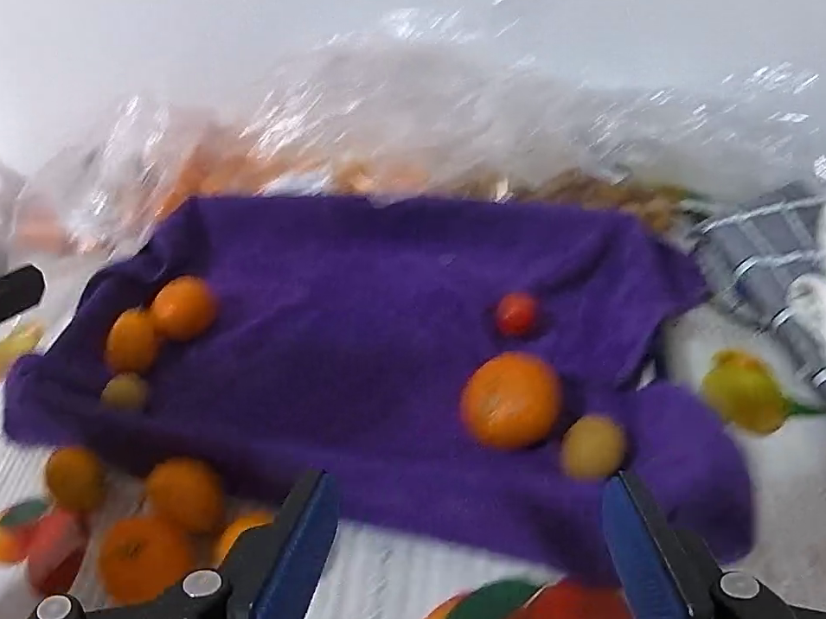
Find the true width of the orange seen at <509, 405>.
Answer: Approximately 4.2 cm
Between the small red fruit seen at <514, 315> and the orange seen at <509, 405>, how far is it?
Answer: Approximately 7.1 cm
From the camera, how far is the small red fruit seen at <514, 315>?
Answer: Approximately 27.5 cm
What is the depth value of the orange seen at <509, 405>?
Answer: Approximately 21.6 cm
